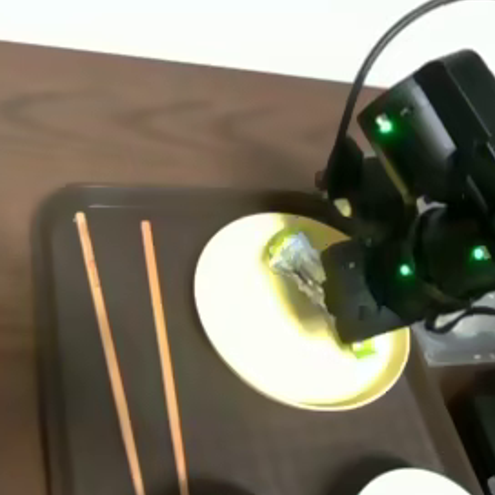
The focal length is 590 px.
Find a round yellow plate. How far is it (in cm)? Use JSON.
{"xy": [270, 333], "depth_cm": 46.7}
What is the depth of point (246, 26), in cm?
62.7
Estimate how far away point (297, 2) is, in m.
0.619
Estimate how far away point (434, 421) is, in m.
0.467
